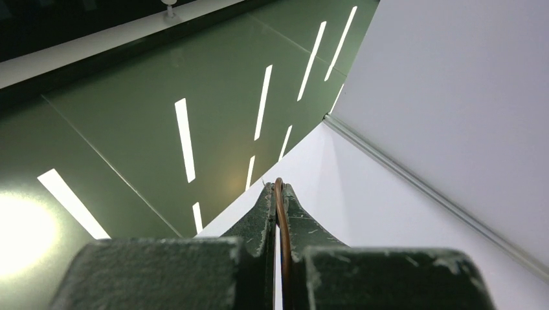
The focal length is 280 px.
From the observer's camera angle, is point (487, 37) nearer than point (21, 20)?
Yes

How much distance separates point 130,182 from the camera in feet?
3.366

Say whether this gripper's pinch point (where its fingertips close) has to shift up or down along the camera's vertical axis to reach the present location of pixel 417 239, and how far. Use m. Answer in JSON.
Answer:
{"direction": "down", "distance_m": 0.242}

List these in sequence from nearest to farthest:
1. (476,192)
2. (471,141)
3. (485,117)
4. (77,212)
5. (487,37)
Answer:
(487,37)
(485,117)
(471,141)
(476,192)
(77,212)

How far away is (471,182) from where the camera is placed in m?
0.846

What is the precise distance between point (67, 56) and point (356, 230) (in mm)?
1374

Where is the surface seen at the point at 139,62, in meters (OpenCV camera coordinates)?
(-0.687, -0.455, 1.368)

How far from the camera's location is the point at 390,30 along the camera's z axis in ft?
2.448

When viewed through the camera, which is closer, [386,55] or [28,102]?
[386,55]

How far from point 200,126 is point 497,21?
3.447ft

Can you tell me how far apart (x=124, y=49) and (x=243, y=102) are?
61.7cm

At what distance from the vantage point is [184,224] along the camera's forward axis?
98.1 centimetres

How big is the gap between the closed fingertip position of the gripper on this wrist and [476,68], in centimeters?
74.1

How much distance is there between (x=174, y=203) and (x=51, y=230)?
0.365 metres

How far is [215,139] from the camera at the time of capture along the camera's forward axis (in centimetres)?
121.4

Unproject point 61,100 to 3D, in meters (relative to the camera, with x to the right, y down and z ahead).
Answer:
(-0.910, -0.229, 1.154)

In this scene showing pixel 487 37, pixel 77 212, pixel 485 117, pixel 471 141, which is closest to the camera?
pixel 487 37

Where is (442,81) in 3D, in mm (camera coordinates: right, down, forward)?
(433, -195, 735)

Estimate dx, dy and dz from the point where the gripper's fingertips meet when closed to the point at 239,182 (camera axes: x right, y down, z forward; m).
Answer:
(-0.157, 0.091, 0.972)

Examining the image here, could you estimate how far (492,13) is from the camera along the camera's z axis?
58.9cm

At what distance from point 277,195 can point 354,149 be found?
0.940 metres

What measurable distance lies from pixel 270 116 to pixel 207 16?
0.751m

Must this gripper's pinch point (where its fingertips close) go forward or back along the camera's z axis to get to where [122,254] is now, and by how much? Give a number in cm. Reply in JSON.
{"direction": "back", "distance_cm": 11.5}

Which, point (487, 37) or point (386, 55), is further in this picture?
point (386, 55)

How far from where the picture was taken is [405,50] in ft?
2.463

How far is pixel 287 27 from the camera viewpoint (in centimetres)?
182.2

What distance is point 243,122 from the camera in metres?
1.300
